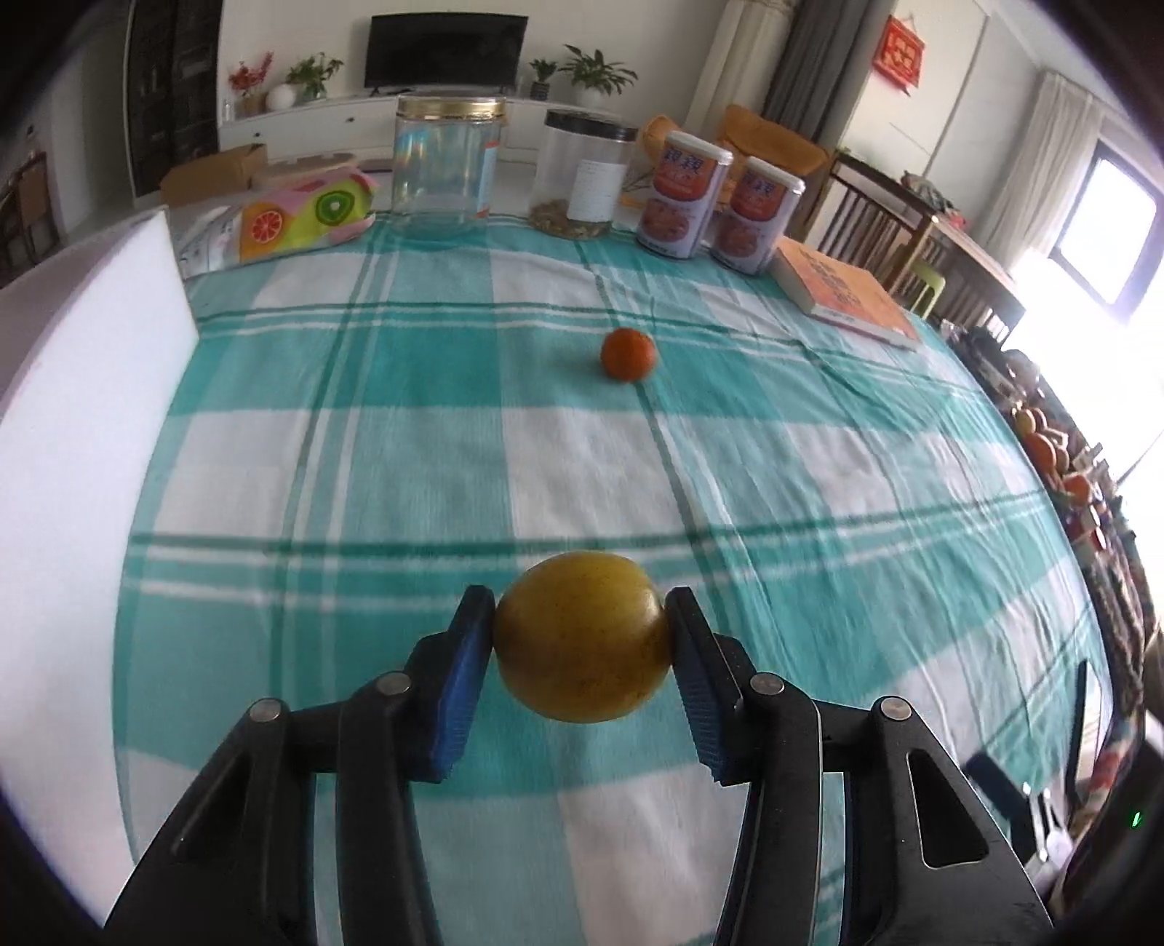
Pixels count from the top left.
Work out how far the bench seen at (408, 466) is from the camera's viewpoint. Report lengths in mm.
190 millimetres.
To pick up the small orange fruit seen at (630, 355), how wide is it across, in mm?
32 millimetres.
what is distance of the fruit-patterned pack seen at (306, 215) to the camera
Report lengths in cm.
26.3 centimetres.
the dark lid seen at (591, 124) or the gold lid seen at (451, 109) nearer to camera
The gold lid.
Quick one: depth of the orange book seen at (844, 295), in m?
0.397 metres.
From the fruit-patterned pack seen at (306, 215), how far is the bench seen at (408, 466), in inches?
10.2 inches.
